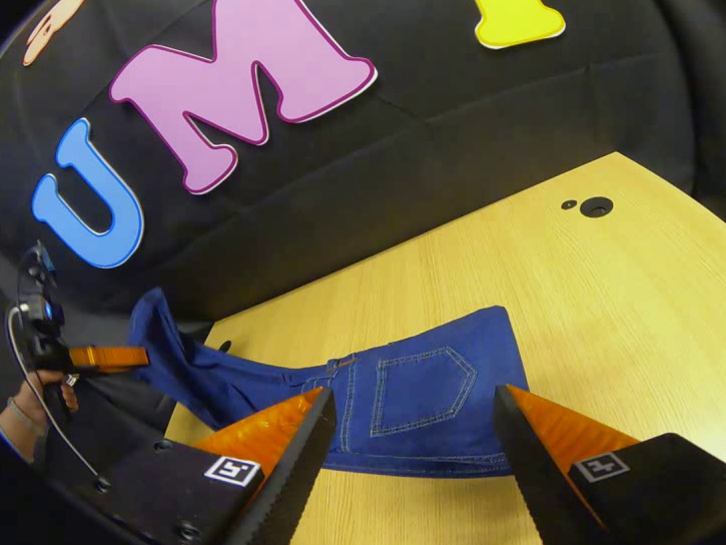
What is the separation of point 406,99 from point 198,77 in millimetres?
306

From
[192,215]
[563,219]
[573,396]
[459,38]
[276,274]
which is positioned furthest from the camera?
[276,274]

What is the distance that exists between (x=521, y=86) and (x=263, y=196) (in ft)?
1.464

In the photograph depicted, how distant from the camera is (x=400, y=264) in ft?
1.842

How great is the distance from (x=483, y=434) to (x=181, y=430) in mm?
656

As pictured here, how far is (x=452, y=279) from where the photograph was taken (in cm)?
46.0

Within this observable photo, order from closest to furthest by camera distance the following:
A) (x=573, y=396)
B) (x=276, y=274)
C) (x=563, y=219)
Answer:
1. (x=573, y=396)
2. (x=563, y=219)
3. (x=276, y=274)

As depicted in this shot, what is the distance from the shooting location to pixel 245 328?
71.8 cm

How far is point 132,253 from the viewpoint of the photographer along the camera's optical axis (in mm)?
558

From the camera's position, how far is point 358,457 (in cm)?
28.8

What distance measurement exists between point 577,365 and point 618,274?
0.139 meters

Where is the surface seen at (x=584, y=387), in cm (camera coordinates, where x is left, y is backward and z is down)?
(-20.2, -23.0, 12.8)

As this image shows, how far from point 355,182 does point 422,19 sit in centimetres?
29.9

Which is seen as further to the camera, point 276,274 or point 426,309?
point 276,274

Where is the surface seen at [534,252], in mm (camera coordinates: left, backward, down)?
(-237, -399, -28)

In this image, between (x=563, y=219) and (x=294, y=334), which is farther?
(x=294, y=334)

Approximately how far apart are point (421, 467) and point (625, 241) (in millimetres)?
383

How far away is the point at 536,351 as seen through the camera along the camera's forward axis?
294mm

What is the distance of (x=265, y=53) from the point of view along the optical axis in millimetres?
315

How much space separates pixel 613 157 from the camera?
41.5 centimetres

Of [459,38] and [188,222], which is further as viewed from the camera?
[188,222]

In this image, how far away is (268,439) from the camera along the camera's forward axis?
103mm

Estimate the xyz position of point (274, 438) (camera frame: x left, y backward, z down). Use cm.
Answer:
(3.6, -10.5, 7.2)
